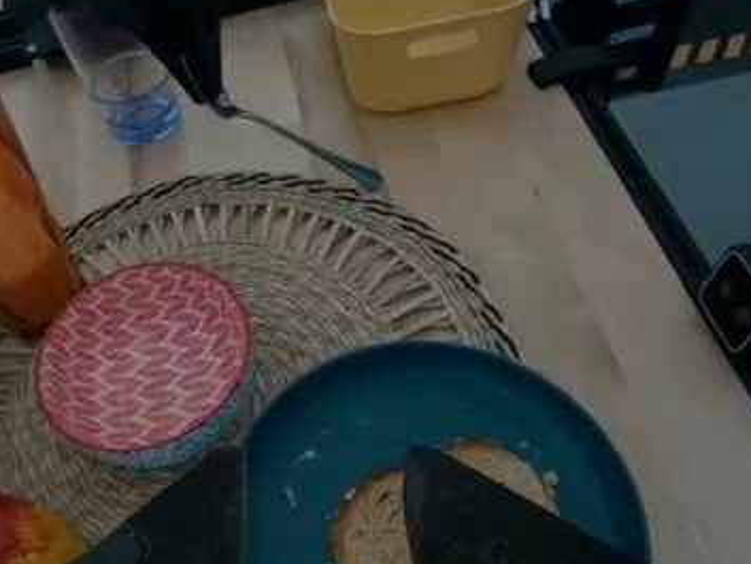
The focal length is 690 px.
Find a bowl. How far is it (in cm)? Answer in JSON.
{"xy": [145, 350], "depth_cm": 37.3}
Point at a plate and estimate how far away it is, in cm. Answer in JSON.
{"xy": [413, 392], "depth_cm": 38.1}
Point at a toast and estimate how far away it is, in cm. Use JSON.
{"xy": [371, 556], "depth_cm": 34.0}
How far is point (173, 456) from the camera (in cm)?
35.1
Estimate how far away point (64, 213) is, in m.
0.529
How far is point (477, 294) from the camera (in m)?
0.429
